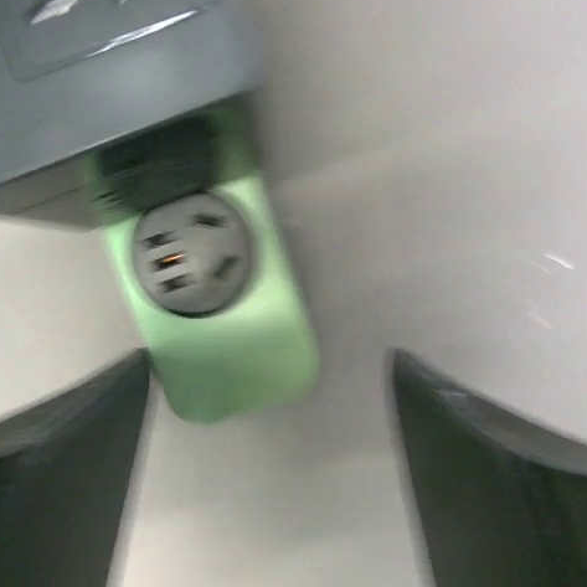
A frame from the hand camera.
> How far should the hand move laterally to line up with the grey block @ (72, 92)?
2.9 cm to the left.
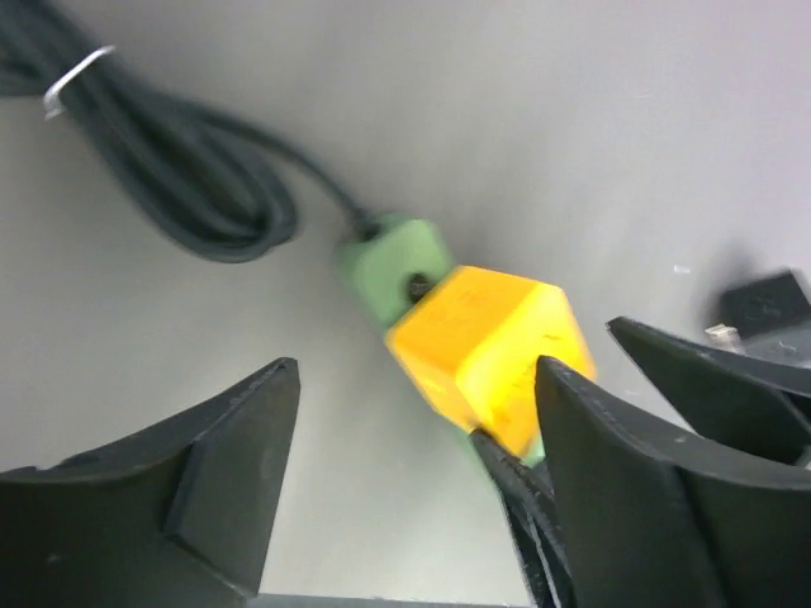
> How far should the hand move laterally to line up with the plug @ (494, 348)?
3.2 cm to the right.
